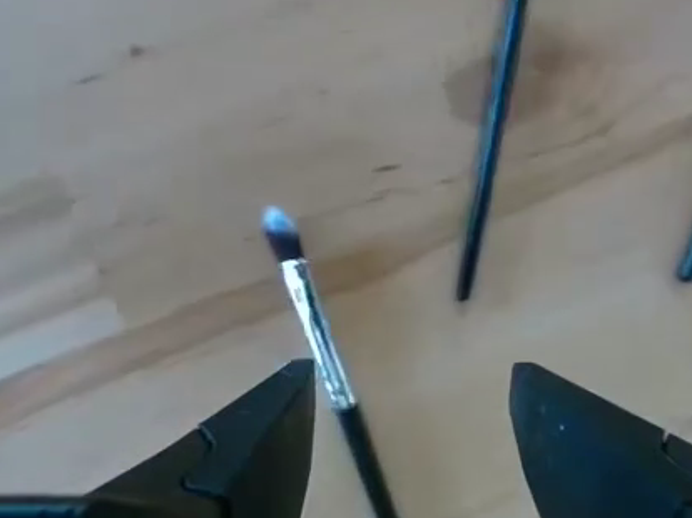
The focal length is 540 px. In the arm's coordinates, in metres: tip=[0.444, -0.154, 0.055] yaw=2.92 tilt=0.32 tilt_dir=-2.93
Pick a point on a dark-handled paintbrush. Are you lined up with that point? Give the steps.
Dark-handled paintbrush: at (310, 323)
Where the gripper would land: (361, 338)
Gap right in the picture ≈ -0.013 m
Gap up in the picture ≈ 0.005 m
Picture right, in the arm's axes = (cos(yaw), sin(yaw)) = (cos(2.92), sin(2.92)) = (-0.976, 0.220)
Picture up, in the arm's axes = (-sin(yaw), cos(yaw)) = (-0.220, -0.976)
Move = gap right · picture right + gap up · picture up = -0.013 · (-0.976, 0.220) + 0.005 · (-0.220, -0.976) = (0.012, -0.008) m
Target = tip + move = (0.444, -0.154) + (0.012, -0.008) = (0.456, -0.162) m
Distance to move = √(0.012² + (-0.008)²) = 0.014 m
Lined up (within 0.02 m)? 0.014 < 0.02, so yes
